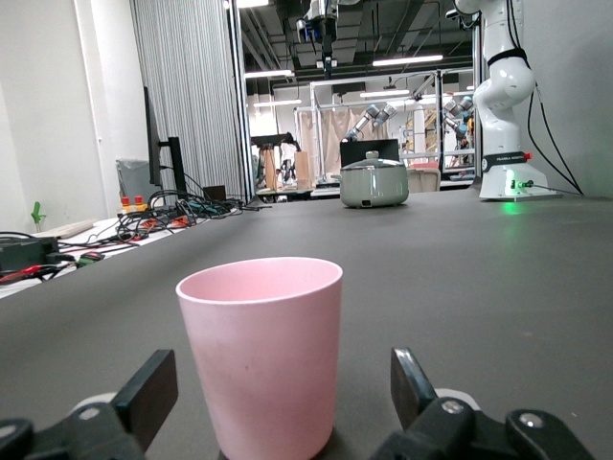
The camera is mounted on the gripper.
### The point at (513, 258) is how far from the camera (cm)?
It's about 47.2 centimeters away.

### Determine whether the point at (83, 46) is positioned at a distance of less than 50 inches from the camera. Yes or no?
No.

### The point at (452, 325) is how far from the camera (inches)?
Around 11.4 inches.

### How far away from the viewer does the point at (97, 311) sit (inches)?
It's about 15.6 inches away.

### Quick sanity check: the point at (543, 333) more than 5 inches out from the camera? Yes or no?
Yes.

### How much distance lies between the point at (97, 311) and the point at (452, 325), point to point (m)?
I get 0.356 meters.

